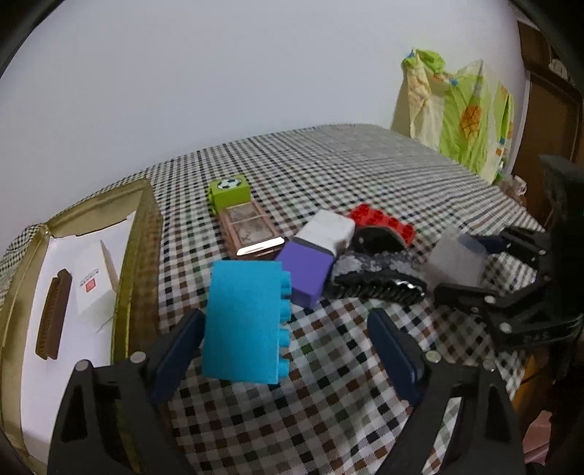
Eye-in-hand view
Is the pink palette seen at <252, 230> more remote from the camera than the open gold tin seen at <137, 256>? yes
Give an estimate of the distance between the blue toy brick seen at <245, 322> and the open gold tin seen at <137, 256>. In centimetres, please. 9.7 cm
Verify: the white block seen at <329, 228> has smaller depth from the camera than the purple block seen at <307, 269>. no
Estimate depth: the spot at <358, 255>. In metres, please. 0.146 m
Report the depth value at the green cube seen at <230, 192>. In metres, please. 0.205 m
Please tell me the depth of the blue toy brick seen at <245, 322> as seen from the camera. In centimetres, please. 9.9 cm
